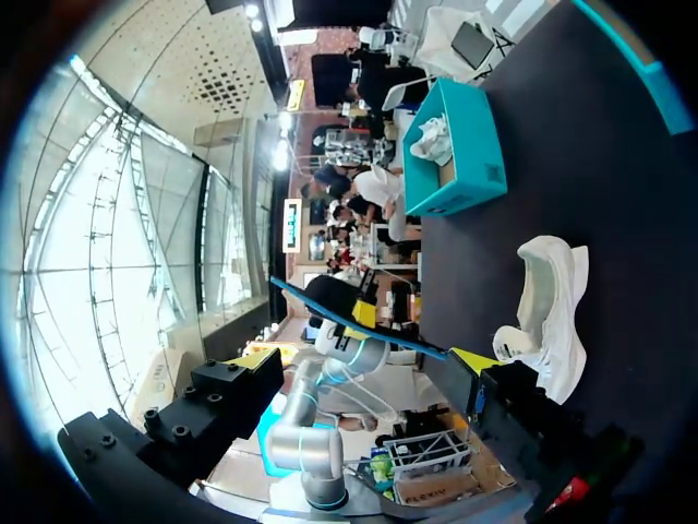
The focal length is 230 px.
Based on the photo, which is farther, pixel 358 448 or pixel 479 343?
pixel 358 448

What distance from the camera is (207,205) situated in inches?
193.84

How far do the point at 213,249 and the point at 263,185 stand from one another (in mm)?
2543

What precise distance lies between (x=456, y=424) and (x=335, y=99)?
711.8cm

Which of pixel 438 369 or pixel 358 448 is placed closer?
pixel 438 369

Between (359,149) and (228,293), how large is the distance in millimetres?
5294

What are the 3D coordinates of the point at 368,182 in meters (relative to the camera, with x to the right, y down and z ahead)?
(0.030, -0.881, 2.247)

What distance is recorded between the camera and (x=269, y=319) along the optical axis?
7.14 metres

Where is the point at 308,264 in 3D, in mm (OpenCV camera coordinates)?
(-1836, -128, 7252)

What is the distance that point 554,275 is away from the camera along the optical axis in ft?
0.76

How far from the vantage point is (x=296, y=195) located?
6.80m

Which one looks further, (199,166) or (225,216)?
(225,216)

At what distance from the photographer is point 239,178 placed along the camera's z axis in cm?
551.5

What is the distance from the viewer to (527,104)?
11.37 inches

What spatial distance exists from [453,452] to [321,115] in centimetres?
730.7

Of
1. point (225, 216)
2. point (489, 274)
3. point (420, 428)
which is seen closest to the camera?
point (489, 274)

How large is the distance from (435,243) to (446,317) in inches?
11.14

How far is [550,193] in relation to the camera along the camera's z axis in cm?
29.8

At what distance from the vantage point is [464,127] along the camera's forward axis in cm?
40.1

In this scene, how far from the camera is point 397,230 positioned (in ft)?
8.05

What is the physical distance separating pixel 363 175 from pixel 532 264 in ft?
7.42

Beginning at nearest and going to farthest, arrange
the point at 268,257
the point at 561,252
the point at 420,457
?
the point at 561,252, the point at 420,457, the point at 268,257

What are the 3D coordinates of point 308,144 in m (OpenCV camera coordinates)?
(-1.658, -3.606, 5.850)
